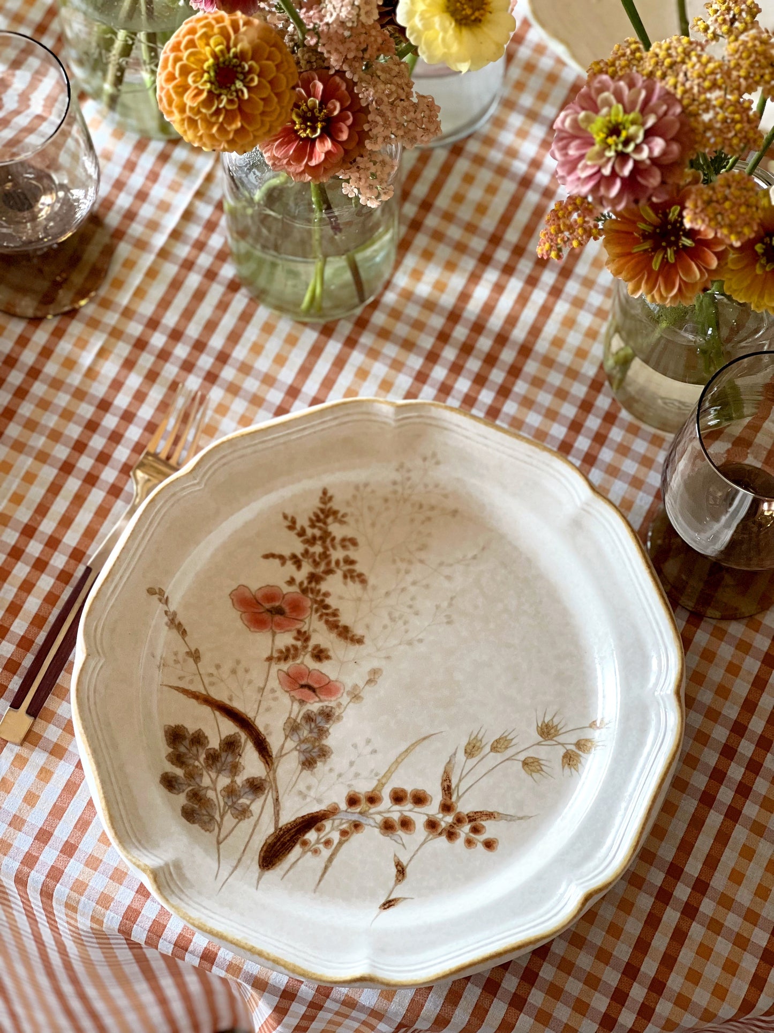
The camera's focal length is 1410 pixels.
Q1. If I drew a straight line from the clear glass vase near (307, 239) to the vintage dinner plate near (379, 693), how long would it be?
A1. 244 millimetres.

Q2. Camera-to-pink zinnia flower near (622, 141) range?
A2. 552 millimetres.

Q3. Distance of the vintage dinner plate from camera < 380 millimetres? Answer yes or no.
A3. No.

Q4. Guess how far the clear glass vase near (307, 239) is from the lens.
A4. 748 millimetres.

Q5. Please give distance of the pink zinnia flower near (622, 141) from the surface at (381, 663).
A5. 313 millimetres.

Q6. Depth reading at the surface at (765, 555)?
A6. 703 millimetres.

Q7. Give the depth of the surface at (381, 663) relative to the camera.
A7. 748 millimetres.

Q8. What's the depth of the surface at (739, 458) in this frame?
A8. 725 millimetres.

